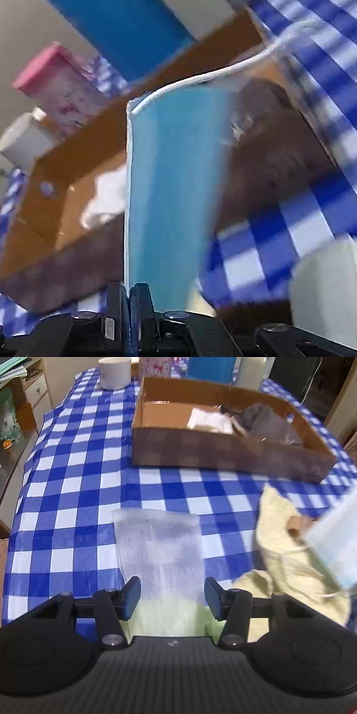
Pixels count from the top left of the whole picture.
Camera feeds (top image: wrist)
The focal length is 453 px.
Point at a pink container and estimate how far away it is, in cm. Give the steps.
Pixel: (61, 86)
Endpoints: (38, 108), (86, 68)
Size in the image = sqrt((86 - 38)**2 + (108 - 68)**2) = 62 px
Real size ~ 9.5 cm
Depth = focal length * real size / size in the image = 453 * 9.5 / 62 = 69.4 cm
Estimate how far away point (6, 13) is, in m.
1.302
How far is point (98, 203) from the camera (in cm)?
46.5
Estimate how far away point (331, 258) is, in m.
0.209
